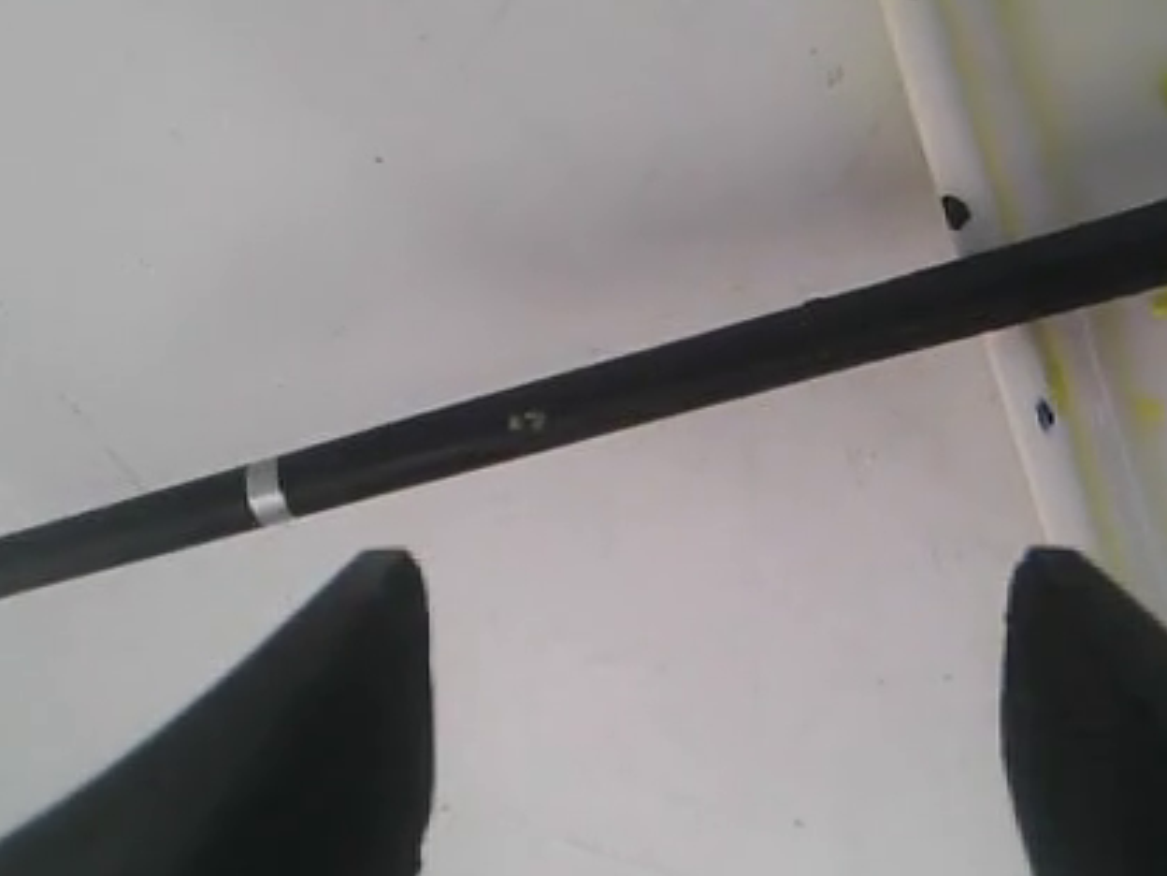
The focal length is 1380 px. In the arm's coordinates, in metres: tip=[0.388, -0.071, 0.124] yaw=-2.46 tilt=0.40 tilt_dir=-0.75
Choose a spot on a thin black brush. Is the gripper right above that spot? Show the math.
Thin black brush: pixel (733, 355)
Where the gripper would land: (747, 499)
Error right in the image ≈ -0.001 m
Error up in the image ≈ 0.024 m
Image right, in the arm's axes = (cos(yaw), sin(yaw)) = (cos(-2.46), sin(-2.46)) = (-0.777, -0.630)
Image up, in the arm's axes = (-sin(yaw), cos(yaw)) = (0.630, -0.777)
Move = error right · image right + error up · image up = -0.001 · (-0.777, -0.630) + 0.024 · (0.630, -0.777) = (0.016, -0.018) m
Target = tip + move = (0.388, -0.071) + (0.016, -0.018) = (0.404, -0.089) m
Distance to move = √(0.016² + (-0.018)²) = 0.024 m
Lined up (within 0.02 m)? 0.024 ≥ 0.02, so no
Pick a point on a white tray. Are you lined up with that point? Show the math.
White tray: pixel (974, 234)
Where the gripper would land: (747, 499)
Error right in the image ≈ 0.035 m
Error up in the image ≈ 0.042 m
Image right, in the arm's axes = (cos(yaw), sin(yaw)) = (cos(-2.46), sin(-2.46)) = (-0.777, -0.630)
Image up, in the arm's axes = (-sin(yaw), cos(yaw)) = (0.630, -0.777)
Move = error right · image right + error up · image up = 0.035 · (-0.777, -0.630) + 0.042 · (0.630, -0.777) = (-0.001, -0.055) m
Target = tip + move = (0.388, -0.071) + (-0.001, -0.055) = (0.387, -0.126) m
Distance to move = √((-0.001)² + (-0.055)²) = 0.055 m
Lined up (within 0.02 m)? 0.055 ≥ 0.02, so no
